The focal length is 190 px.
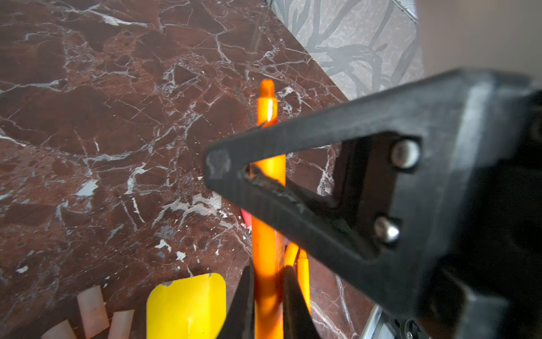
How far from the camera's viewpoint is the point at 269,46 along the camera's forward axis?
1.611 feet

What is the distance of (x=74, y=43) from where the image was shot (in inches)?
11.21

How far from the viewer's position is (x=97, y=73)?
278 mm

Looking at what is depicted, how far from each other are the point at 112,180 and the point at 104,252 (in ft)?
0.252

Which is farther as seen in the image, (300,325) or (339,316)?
(339,316)

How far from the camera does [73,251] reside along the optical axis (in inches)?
7.35

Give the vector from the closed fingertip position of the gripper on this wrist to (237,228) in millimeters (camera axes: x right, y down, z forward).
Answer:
(-43, 25, 163)

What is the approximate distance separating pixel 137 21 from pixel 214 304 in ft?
1.499

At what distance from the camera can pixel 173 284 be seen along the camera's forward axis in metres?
0.188

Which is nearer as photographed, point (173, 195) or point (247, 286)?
point (247, 286)

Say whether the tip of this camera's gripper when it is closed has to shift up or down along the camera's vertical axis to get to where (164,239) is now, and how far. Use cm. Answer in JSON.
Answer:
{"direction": "down", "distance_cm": 2.6}

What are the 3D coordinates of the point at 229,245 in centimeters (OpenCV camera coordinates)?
(-5.2, 9.2, 24.4)

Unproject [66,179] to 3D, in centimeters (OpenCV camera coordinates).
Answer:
(-22.5, 1.2, 21.0)

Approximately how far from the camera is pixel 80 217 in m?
0.200

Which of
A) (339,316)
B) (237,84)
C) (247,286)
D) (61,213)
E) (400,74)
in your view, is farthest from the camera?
(400,74)

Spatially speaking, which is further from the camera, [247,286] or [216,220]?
[216,220]

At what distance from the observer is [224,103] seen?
34.7cm

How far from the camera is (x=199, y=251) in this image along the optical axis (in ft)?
0.750

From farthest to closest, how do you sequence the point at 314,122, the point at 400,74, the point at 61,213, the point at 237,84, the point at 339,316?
the point at 400,74 > the point at 237,84 > the point at 339,316 > the point at 61,213 > the point at 314,122

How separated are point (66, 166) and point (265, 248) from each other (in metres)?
0.264

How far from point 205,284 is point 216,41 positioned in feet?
1.424

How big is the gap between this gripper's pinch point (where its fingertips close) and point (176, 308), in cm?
14.7

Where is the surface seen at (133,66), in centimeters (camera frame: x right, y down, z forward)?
(-22.0, -15.3, 30.6)

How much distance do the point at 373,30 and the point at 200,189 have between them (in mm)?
562

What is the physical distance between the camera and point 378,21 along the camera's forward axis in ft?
1.568

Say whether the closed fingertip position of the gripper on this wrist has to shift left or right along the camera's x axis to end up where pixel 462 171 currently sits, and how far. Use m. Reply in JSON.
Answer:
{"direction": "right", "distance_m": 0.048}

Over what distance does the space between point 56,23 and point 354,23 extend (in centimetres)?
62.0
